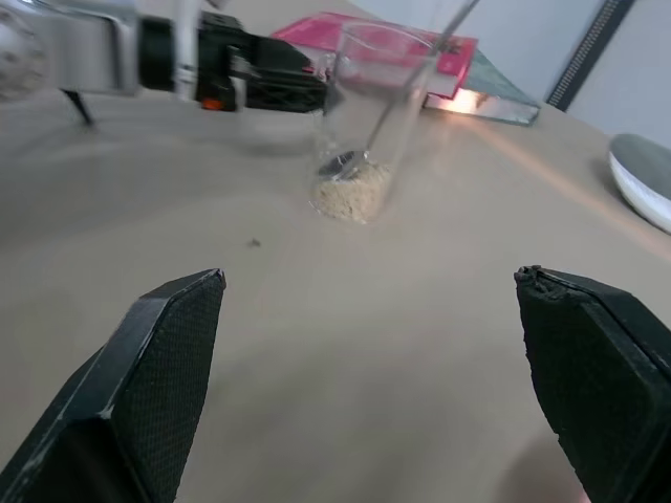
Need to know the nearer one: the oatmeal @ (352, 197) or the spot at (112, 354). The spot at (112, 354) is closest.
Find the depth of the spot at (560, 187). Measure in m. The camera is 0.428 m from the spot at (560, 187).
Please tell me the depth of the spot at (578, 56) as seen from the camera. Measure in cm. About 77.6 cm.
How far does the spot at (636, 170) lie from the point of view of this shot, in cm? 41.7 cm.
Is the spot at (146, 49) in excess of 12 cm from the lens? Yes
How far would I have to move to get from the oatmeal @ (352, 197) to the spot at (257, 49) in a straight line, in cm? I get 12.4 cm.
